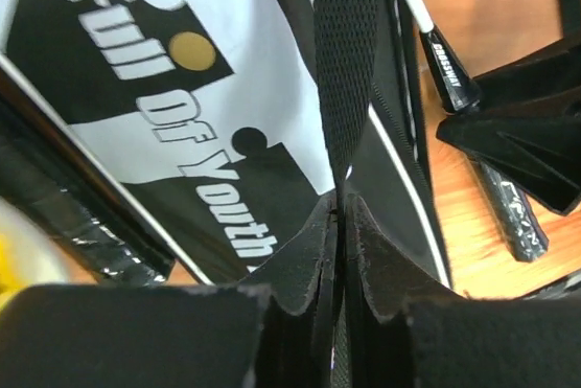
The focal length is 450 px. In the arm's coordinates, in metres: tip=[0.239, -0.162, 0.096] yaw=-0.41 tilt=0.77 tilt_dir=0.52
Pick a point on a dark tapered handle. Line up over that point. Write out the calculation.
Dark tapered handle: at (520, 229)
Going straight down, the gripper lands at: (269, 150)
Offset right in the image ≈ 0.190 m
Offset up in the image ≈ -0.088 m
Image right, in the arm's axes = (cos(yaw), sin(yaw)) = (cos(-0.41), sin(-0.41)) = (0.917, -0.399)
Image up, in the arm's axes = (-sin(yaw), cos(yaw)) = (0.399, 0.917)
Move = offset right × image right + offset up × image up = 0.190 × (0.917, -0.399) + (-0.088) × (0.399, 0.917) = (0.139, -0.157) m
New position = tip + move = (0.239, -0.162) + (0.139, -0.157) = (0.378, -0.319) m
Length of the move = √(0.139² + (-0.157)²) = 0.210 m
Lined up before moving (within 0.02 m)? 0.210 ≥ 0.02, so no
